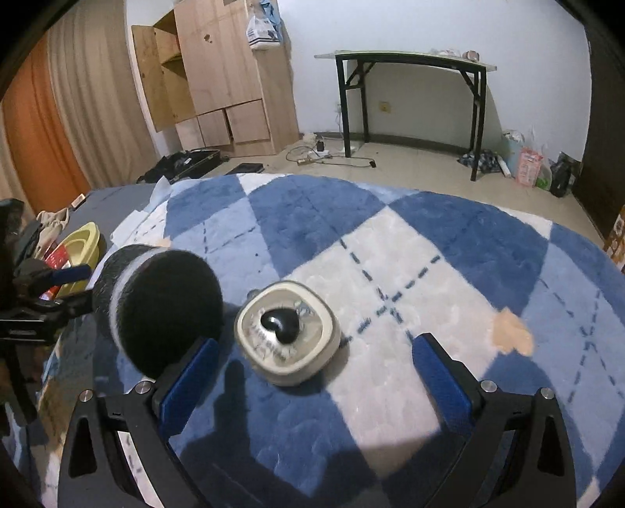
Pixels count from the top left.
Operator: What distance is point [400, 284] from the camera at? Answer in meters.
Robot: 0.141 m
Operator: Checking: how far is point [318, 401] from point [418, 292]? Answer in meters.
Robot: 0.082 m
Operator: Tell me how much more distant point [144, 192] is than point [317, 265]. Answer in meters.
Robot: 0.291 m
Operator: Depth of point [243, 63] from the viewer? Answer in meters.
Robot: 1.264 m
